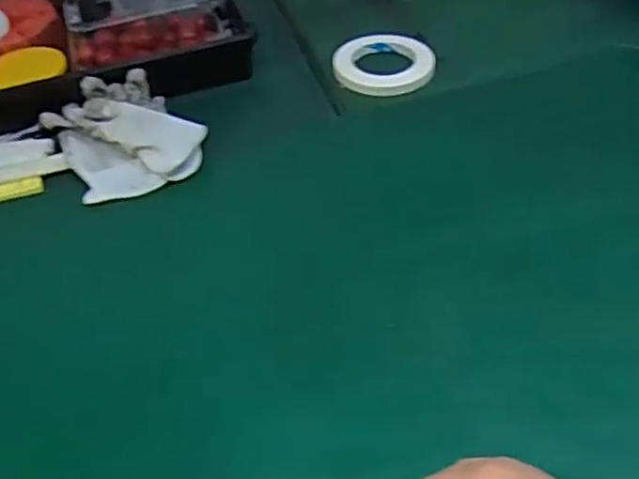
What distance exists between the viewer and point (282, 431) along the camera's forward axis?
52.7cm

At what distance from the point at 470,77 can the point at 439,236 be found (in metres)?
0.245

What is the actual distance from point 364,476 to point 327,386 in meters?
0.078

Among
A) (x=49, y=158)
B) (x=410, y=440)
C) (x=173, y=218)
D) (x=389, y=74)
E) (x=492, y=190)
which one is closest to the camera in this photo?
(x=410, y=440)

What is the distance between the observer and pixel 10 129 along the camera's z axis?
782 mm

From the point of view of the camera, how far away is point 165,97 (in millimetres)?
813

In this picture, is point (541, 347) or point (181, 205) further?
point (181, 205)

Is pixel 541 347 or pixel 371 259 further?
pixel 371 259

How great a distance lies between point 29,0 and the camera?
88.8 centimetres

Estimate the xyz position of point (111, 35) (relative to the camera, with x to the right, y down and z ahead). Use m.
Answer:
(-0.256, -0.252, 0.838)

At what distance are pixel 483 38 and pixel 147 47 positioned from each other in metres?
0.407

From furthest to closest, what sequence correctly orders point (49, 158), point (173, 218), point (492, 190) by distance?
point (49, 158), point (173, 218), point (492, 190)

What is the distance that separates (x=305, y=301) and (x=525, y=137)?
23.8 cm

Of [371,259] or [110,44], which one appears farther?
[110,44]

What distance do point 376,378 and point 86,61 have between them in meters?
0.521

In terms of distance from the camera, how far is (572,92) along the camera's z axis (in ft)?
2.034

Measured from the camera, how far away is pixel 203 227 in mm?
634

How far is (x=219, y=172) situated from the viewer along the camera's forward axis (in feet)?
2.279

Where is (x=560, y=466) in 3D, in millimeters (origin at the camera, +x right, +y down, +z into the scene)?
(165, 155, 466)

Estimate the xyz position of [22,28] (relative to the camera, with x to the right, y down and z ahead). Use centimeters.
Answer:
(-37.2, -26.4, 85.2)

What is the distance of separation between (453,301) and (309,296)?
0.395 ft

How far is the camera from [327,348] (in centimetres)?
56.2

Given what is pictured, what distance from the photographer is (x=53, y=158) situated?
729 mm
